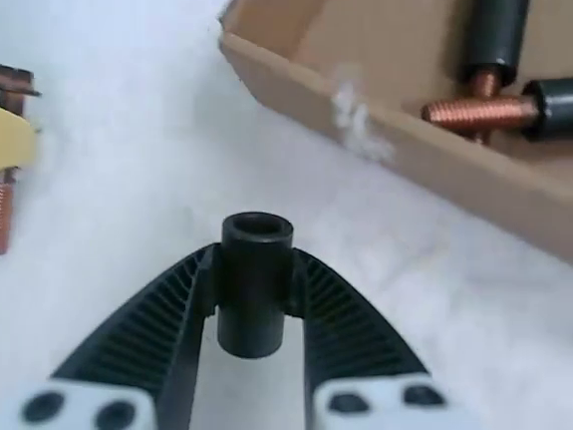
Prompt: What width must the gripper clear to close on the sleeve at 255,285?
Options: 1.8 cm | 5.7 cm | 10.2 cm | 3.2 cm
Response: 1.8 cm

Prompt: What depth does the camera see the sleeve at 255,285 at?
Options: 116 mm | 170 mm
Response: 116 mm

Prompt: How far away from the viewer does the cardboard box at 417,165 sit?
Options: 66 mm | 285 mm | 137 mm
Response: 137 mm

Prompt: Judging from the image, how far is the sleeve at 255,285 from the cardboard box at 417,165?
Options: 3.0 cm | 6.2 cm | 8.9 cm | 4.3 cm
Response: 6.2 cm

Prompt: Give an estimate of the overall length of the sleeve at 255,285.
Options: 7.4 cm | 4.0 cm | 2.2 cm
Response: 4.0 cm

